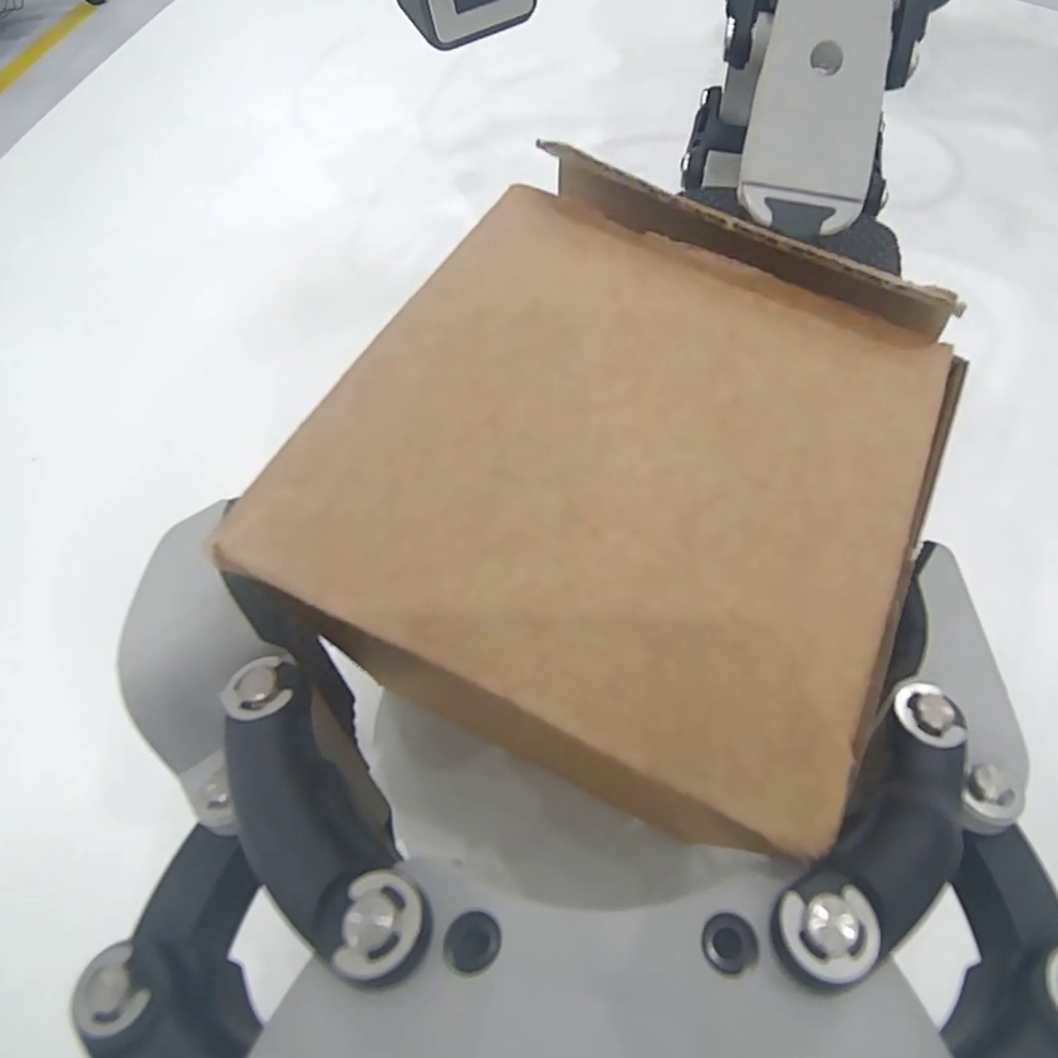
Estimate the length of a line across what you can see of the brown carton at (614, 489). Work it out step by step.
Actual size ≈ 9.0 cm
Edges: (338, 384), (901, 598)
Size in the image = √((901 − 338)² + (598 − 384)²) = 602 px
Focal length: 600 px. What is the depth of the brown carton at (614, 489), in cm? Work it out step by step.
Depth = focal length × actual size ÷ size in the image = 600 × 9.0 ÷ 602 = 9.0 cm
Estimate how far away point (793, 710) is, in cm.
7.4
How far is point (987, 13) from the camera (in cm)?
33.2
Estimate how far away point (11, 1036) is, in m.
0.105
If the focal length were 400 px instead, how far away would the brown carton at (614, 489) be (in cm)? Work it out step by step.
Depth = focal length × actual size ÷ size in the image = 400 × 9.0 ÷ 602 = 6.0 cm
